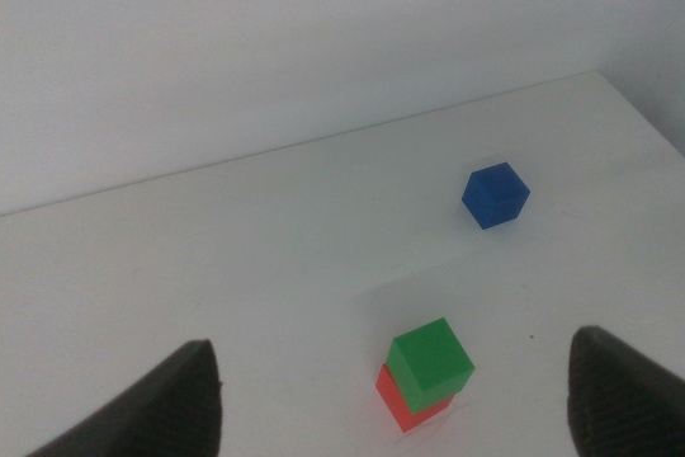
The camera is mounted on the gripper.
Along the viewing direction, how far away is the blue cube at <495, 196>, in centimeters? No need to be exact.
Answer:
64 centimeters
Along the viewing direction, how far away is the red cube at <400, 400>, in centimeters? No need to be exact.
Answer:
50 centimeters
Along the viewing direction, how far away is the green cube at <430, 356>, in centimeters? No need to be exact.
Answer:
46 centimeters
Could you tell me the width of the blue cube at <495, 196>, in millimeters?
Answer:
70 millimeters
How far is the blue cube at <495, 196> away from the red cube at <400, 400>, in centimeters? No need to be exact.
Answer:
26 centimeters
